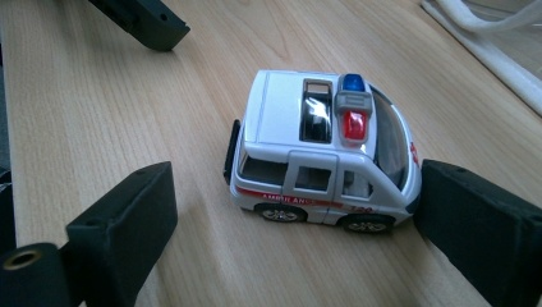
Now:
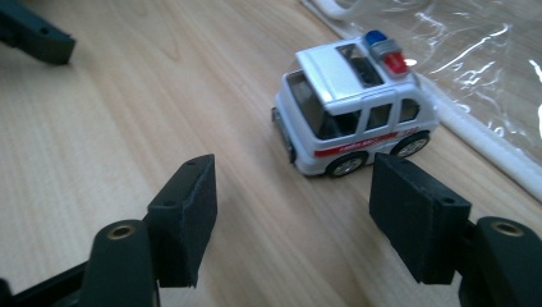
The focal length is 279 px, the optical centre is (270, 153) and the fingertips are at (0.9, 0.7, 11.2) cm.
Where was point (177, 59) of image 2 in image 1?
[286, 58]
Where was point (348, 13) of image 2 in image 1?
[496, 26]
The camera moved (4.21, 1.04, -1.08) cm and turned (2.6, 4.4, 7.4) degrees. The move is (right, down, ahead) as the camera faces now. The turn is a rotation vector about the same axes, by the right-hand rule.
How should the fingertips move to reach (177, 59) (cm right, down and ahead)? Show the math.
Same point in image 1: (286, 58)
Lens distortion: small
Without the rotation = (286, 58) rotated by (-2.6, -4.4, -7.4) degrees = (253, 72)
Shift in x = 253 − 177 = 76 px
Pixels from centre = 253 − 270 = -17 px
Depth = (focal length × move right − pixels from centre × move ahead) ÷ shift = (279 × 4.21 − (-17) × (-1.08)) ÷ 76 = (1174.59 − 18.36) ÷ 76 = 1156.23 ÷ 76 = 15.2 cm
Right of the camera = (x − centre x) × depth ÷ focal length = (177 − 270) × 15.2 ÷ 279 = -5.1 cm
Down from the camera = (y − centre y) × depth ÷ focal length = (59 − 153) × 15.2 ÷ 279 = -5.1 cm
Offset = (right, down, depth) − fingertips = (-5.1, -5.1, 15.2) − (0.9, 0.7, 11.2) = (-6.0, -5.8, 4.0) cm
Would the fingertips close on that exact spot? no
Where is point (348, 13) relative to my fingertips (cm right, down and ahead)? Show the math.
Same point in image 1: (496, 26)
Lens distortion: small
Without the rotation = (496, 26) rotated by (-2.6, -4.4, -7.4) degrees = (443, 23)
Shift in x = 443 − 348 = 95 px
Pixels from centre = 443 − 270 = 173 px
Depth = (focal length × move right − pixels from centre × move ahead) ÷ shift = (279 × 4.21 − 173 × (-1.08)) ÷ 95 = (1174.59 − (-186.84)) ÷ 95 = 1361.43 ÷ 95 = 14.3 cm
Right of the camera = (x − centre x) × depth ÷ focal length = (348 − 270) × 14.3 ÷ 279 = 4.0 cm
Down from the camera = (y − centre y) × depth ÷ focal length = (13 − 153) × 14.3 ÷ 279 = -7.2 cm
Offset = (right, down, depth) − fingertips = (4.0, -7.2, 14.3) − (0.9, 0.7, 11.2) = (3.1, -7.9, 3.1) cm
Would the fingertips close on that exact spot? no
